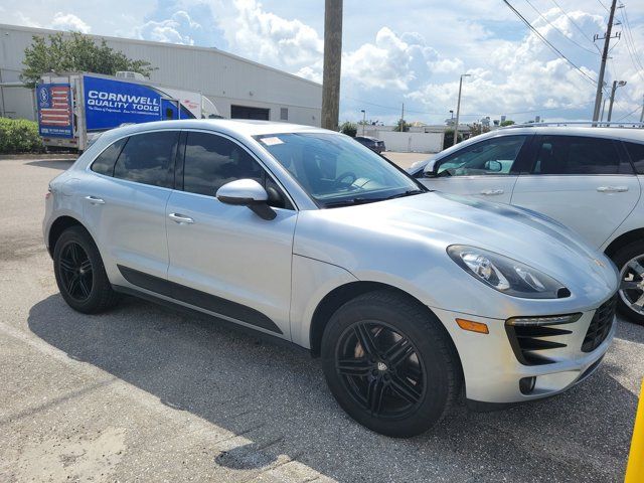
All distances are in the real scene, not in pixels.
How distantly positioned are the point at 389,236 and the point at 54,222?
10.8 feet

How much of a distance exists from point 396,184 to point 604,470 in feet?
6.91

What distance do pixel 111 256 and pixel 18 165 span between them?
15685 millimetres

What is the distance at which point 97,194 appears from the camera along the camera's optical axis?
157 inches

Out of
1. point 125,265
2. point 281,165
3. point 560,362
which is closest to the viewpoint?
point 560,362

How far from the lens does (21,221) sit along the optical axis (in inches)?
315

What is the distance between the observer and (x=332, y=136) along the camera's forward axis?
3.92 m

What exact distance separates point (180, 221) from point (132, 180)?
785mm

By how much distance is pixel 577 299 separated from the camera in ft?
7.94

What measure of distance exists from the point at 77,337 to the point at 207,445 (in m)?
1.86

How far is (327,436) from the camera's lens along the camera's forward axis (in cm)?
268

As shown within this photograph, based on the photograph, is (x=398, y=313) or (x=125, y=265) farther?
(x=125, y=265)

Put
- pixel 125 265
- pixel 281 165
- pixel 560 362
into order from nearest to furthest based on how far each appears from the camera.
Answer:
pixel 560 362 → pixel 281 165 → pixel 125 265

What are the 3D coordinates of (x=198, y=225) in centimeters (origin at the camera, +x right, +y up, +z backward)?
(-82, 10, -330)

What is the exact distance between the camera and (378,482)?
2.34m

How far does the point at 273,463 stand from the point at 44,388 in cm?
165

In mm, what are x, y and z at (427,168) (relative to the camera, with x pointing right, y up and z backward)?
(1139, 790, -5367)

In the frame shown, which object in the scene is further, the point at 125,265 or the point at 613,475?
the point at 125,265

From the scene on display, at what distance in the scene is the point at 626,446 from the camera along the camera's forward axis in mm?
2678

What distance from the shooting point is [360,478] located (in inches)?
92.9

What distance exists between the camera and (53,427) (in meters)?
2.72

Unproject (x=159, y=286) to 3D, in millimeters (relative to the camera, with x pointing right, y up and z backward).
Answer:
(-1199, -330, -3656)

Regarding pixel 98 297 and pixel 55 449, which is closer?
pixel 55 449
